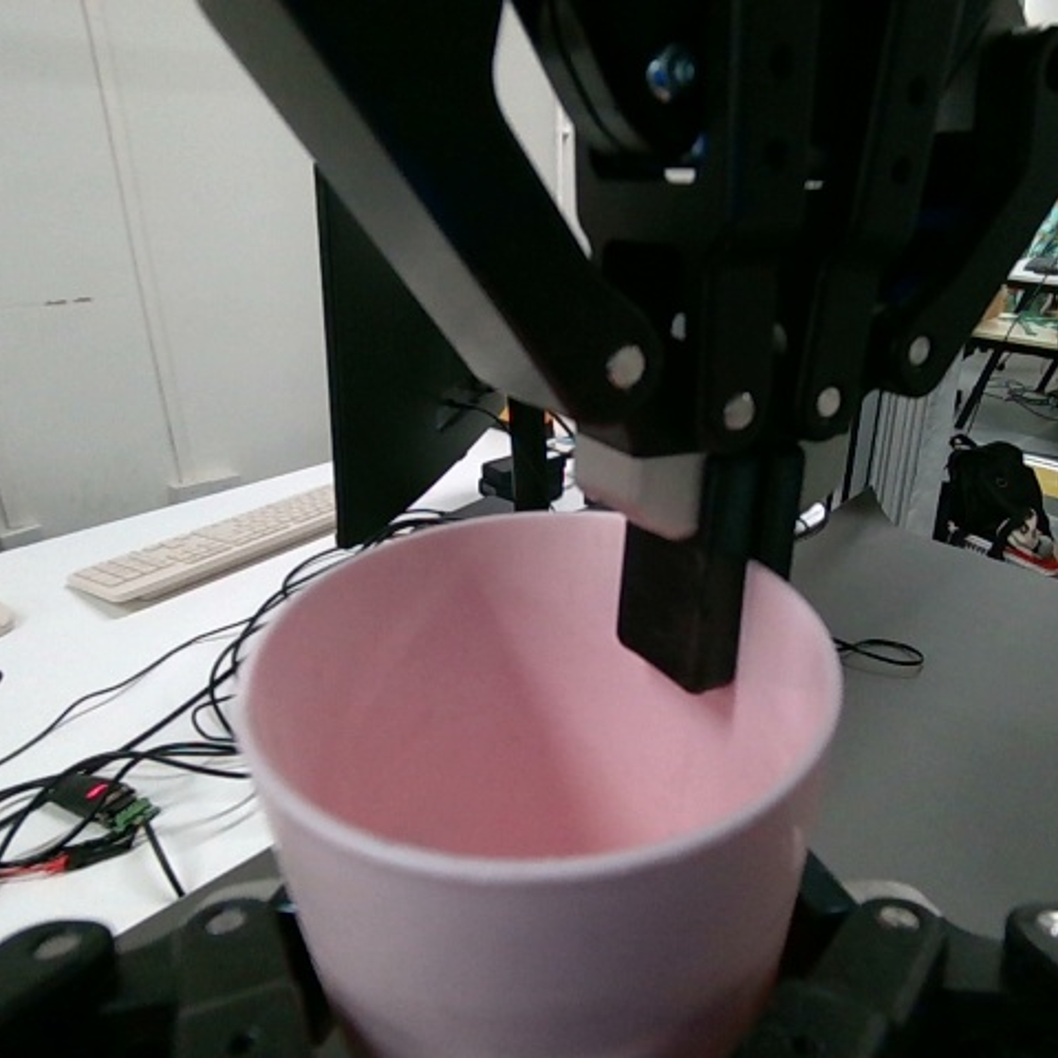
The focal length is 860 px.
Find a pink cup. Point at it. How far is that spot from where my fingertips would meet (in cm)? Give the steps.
Where the fingertips would meet: pixel (572, 861), depth ≈ 16.4 cm
Pink cup: pixel (490, 726), depth ≈ 15.4 cm
Forward = object depth − fingertip depth = 15.4 − 16.4 = -1.0 cm
Right of the fingertips ≈ -1.4 cm
Down from the fingertips ≈ -2.8 cm
Distance = √(forward² + right² + down²) = √((-1.0)² + (-1.4)² + (-2.8)²) = 3.3 cm
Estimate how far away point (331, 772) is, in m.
0.127
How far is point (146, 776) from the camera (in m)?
0.699
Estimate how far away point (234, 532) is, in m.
1.088
